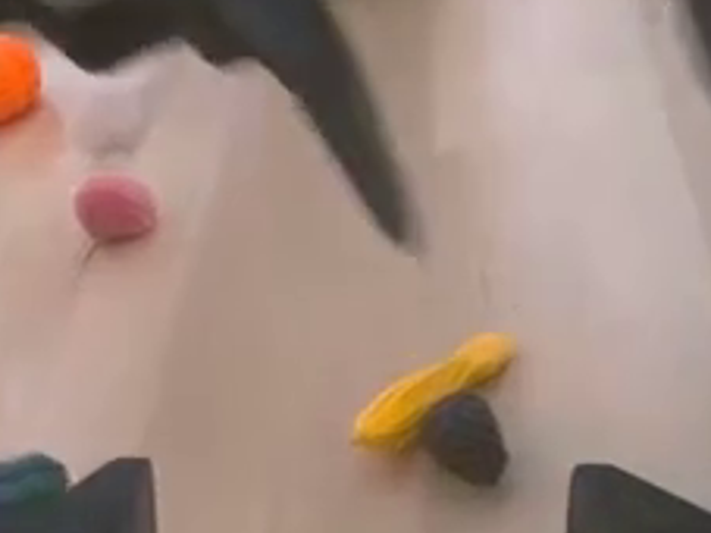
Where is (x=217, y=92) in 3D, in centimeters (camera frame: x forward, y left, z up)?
(53.9, 7.3, 9.0)

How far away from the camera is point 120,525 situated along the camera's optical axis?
0.09 metres

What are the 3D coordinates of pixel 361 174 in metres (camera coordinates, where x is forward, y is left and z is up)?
(0.195, -0.001, 0.017)

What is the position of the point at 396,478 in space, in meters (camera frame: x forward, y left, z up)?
(0.304, -0.012, -0.064)

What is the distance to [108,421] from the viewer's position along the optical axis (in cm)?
34.8

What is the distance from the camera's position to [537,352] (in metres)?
0.33

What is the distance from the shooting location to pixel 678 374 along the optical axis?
31.4 centimetres

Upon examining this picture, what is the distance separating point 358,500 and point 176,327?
116 millimetres

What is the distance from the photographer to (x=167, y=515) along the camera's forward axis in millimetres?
313

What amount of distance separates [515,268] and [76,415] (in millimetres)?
165

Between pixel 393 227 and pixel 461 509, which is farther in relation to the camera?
pixel 461 509

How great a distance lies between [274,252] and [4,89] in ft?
0.76

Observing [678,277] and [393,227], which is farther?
[678,277]

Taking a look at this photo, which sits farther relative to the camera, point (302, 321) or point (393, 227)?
point (302, 321)

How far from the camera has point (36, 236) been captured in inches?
18.00

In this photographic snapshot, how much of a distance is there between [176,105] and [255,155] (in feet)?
0.28

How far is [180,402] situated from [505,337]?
4.44 inches

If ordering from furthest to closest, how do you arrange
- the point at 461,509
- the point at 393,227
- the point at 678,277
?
the point at 678,277, the point at 461,509, the point at 393,227

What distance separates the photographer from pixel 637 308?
340mm

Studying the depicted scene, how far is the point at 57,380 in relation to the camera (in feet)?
1.22

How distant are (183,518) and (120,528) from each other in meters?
0.23

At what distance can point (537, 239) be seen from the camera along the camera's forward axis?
1.247 feet

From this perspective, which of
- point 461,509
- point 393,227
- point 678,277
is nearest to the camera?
point 393,227
